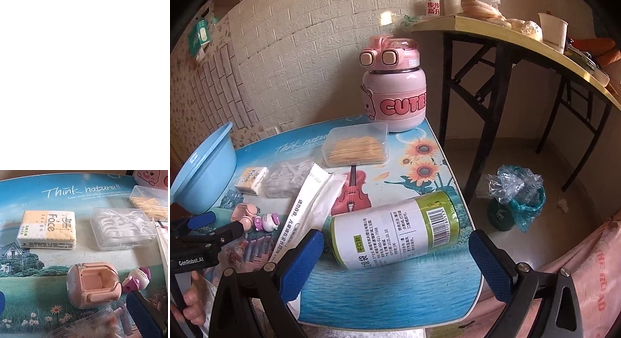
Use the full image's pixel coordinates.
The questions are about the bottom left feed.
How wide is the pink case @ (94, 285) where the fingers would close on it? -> around 1.8 in
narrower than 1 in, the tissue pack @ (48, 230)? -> no
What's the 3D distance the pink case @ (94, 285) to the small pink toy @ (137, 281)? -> around 1.7 in
